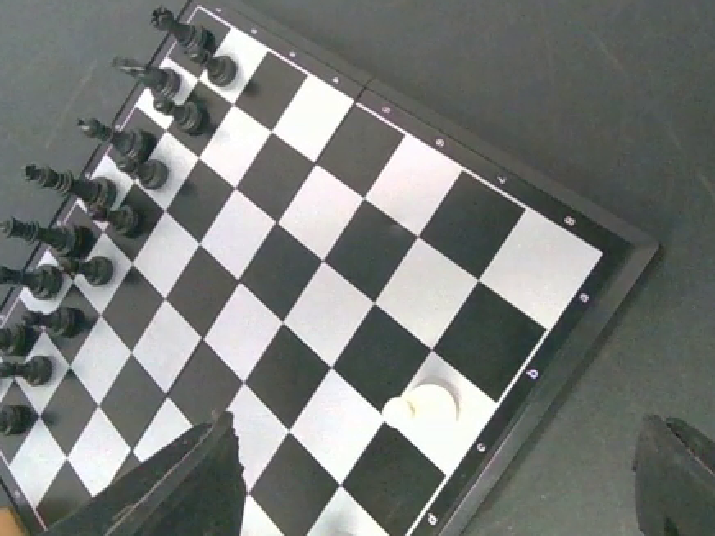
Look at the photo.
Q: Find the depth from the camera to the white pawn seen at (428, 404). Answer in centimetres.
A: approx. 23.3 centimetres
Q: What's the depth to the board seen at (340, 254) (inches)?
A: approx. 10.6 inches
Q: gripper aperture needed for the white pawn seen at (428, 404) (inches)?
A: approx. 0.6 inches
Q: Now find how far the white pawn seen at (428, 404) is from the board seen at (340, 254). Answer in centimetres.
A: approx. 7.4 centimetres
